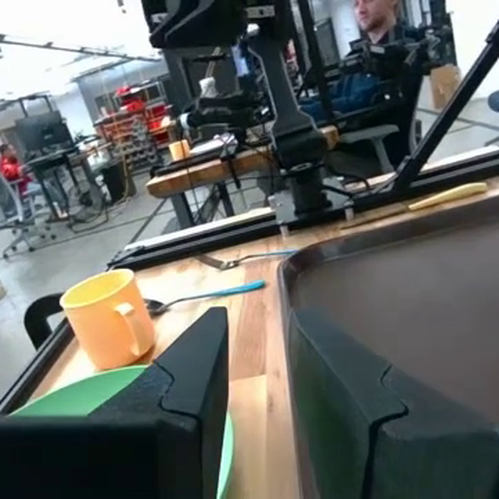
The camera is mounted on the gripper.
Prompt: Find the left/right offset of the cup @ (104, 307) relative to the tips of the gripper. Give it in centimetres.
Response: 13.8 centimetres to the left

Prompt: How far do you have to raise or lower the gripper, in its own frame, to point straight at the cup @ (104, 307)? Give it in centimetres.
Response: 16.1 centimetres down

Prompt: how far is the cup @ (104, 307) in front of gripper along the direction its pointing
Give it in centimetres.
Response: Approx. 33.3 centimetres

